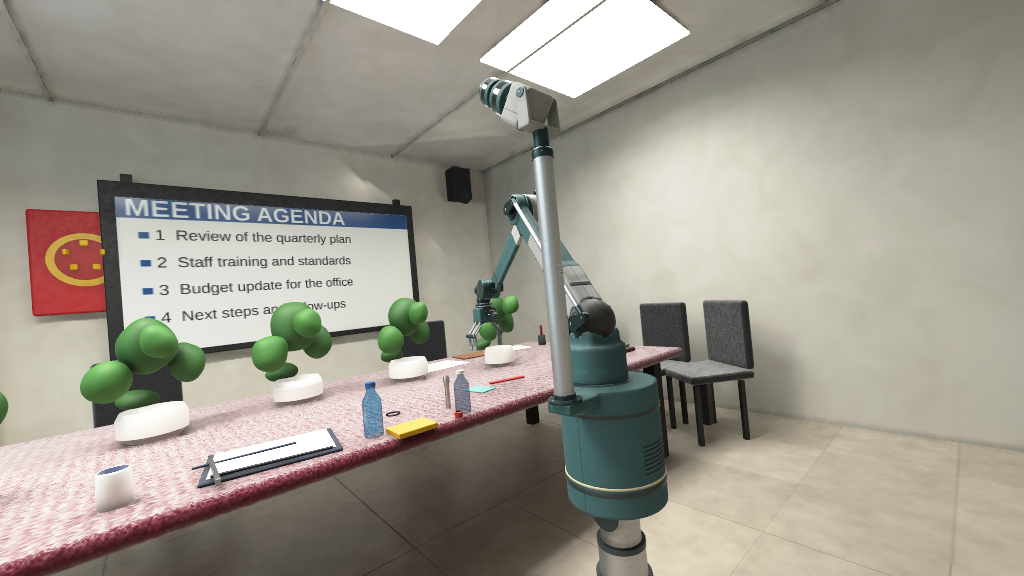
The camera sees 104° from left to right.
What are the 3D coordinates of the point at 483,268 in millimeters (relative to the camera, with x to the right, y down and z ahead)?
(-438, -299, 6171)

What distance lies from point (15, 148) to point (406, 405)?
13.268 ft

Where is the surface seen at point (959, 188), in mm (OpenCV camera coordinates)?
(2874, -639, 2581)

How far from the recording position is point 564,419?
1169 millimetres

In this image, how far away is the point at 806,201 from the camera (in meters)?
3.190

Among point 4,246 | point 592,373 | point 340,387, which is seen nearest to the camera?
point 592,373

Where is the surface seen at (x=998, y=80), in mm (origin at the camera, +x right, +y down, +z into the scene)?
(2951, -1259, 2438)

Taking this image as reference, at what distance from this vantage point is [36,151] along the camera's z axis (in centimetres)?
327.4

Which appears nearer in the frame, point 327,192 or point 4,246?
point 4,246

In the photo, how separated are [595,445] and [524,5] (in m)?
2.929

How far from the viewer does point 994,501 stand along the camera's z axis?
198.6 centimetres

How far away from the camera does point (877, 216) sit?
9.453ft

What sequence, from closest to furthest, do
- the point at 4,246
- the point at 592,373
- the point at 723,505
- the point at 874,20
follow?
the point at 592,373, the point at 723,505, the point at 874,20, the point at 4,246

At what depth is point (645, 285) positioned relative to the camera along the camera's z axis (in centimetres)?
429.2

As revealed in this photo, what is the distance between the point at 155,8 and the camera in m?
2.518

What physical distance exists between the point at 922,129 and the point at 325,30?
4145 millimetres

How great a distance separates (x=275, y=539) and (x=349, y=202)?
354.7 cm

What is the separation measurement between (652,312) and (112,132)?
5121 mm

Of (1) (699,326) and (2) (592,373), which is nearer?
(2) (592,373)

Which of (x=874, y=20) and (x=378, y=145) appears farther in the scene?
(x=378, y=145)

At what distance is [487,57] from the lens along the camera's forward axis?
3281 mm

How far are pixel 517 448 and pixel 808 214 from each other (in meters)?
2.970

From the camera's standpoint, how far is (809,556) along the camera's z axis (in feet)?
5.652
